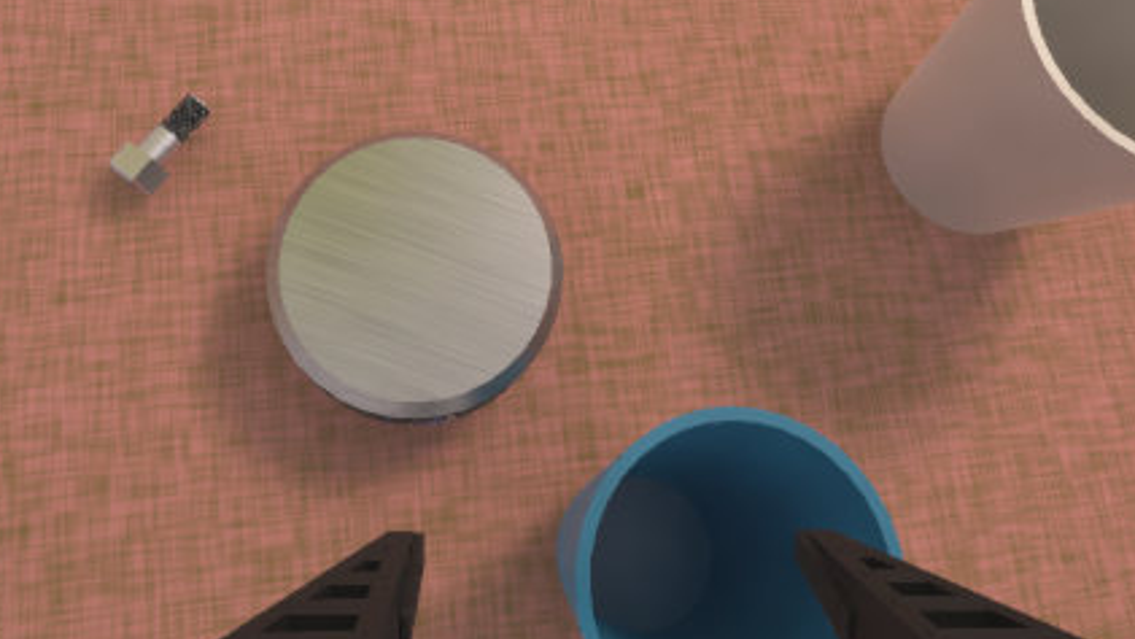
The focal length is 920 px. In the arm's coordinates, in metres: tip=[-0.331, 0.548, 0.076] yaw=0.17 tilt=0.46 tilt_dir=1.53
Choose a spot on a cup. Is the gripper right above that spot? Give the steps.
Cup: at (718, 575)
Going straight down, the gripper lands at: (518, 519)
Offset right in the image ≈ 0.058 m
Offset up in the image ≈ -0.016 m
Image right, in the arm's axes = (cos(yaw), sin(yaw)) = (cos(0.17), sin(0.17)) = (0.986, 0.169)
Image up, in the arm's axes = (-sin(yaw), cos(yaw)) = (-0.169, 0.986)
Move = offset right × image right + offset up × image up = 0.058 × (0.986, 0.169) + (-0.016) × (-0.169, 0.986) = (0.060, -0.006) m
New position = tip + move = (-0.331, 0.548) + (0.060, -0.006) = (-0.271, 0.542) m
Distance to move = √(0.060² + (-0.006)²) = 0.060 m
Lined up (within 0.02 m)? 0.060 ≥ 0.02, so no
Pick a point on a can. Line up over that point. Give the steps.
Can: at (413, 276)
Going straight down, the gripper lands at: (518, 519)
Offset right in the image ≈ -0.033 m
Offset up in the image ≈ 0.067 m
Image right, in the arm's axes = (cos(yaw), sin(yaw)) = (cos(0.17), sin(0.17)) = (0.986, 0.169)
Image up, in the arm's axes = (-sin(yaw), cos(yaw)) = (-0.169, 0.986)
Move = offset right × image right + offset up × image up = -0.033 × (0.986, 0.169) + 0.067 × (-0.169, 0.986) = (-0.044, 0.060) m
New position = tip + move = (-0.331, 0.548) + (-0.044, 0.060) = (-0.375, 0.608) m
Distance to move = √((-0.044)² + 0.060²) = 0.074 m
Lined up before the move (within 0.02 m)? 0.074 ≥ 0.02, so no
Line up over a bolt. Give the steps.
Bolt: at (157, 146)
Going straight down, the gripper lands at: (518, 519)
Offset right in the image ≈ -0.113 m
Offset up in the image ≈ 0.112 m
Image right, in the arm's axes = (cos(yaw), sin(yaw)) = (cos(0.17), sin(0.17)) = (0.986, 0.169)
Image up, in the arm's axes = (-sin(yaw), cos(yaw)) = (-0.169, 0.986)
Move = offset right × image right + offset up × image up = -0.113 × (0.986, 0.169) + 0.112 × (-0.169, 0.986) = (-0.130, 0.091) m
New position = tip + move = (-0.331, 0.548) + (-0.130, 0.091) = (-0.461, 0.639) m
Distance to move = √((-0.130)² + 0.091²) = 0.159 m
Lined up before the move (within 0.02 m)? 0.159 ≥ 0.02, so no
